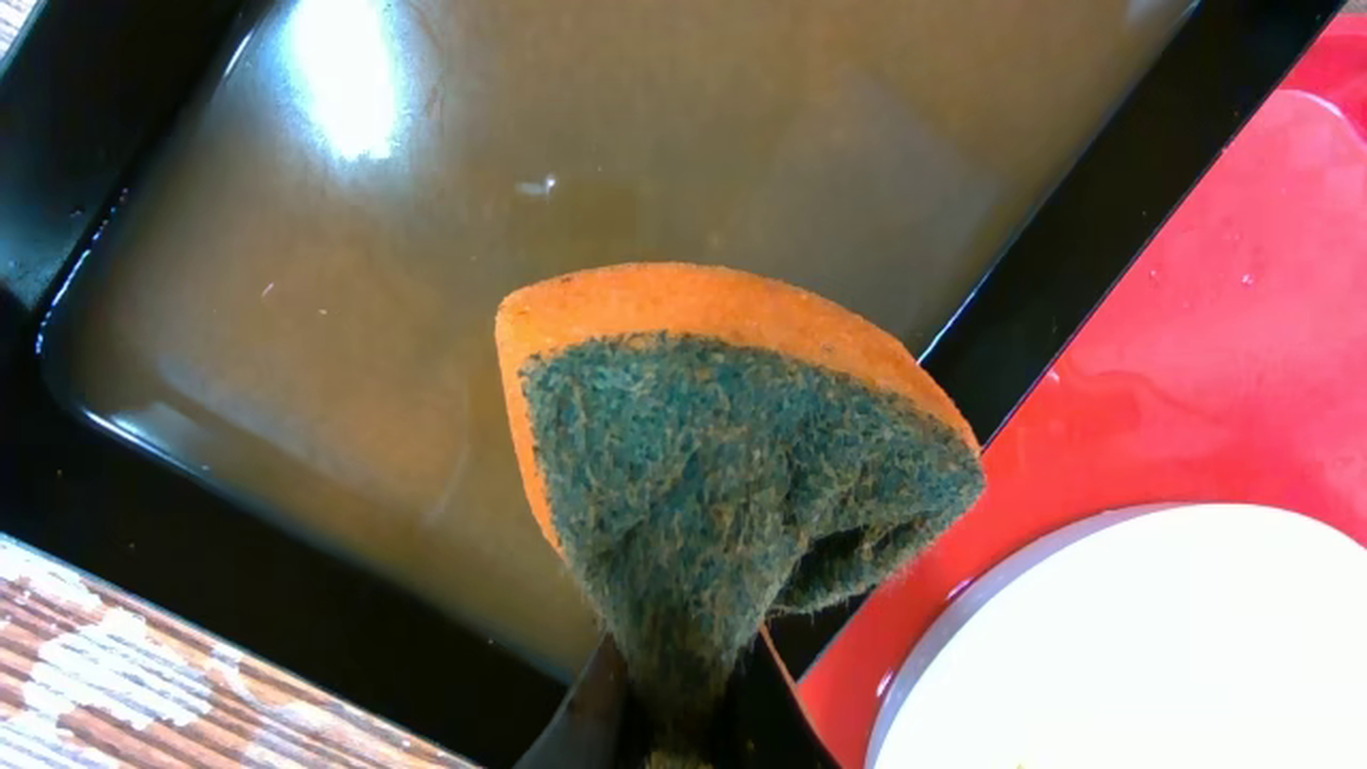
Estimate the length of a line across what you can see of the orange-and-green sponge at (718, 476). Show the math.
Actual span ≈ 4.7 cm
Edges: (558, 552), (930, 378)
Apparent span = √((930 - 558)² + (552 - 378)²) = 411 px
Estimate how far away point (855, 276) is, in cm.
17.5
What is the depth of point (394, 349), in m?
0.16
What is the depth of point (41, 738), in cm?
17.8
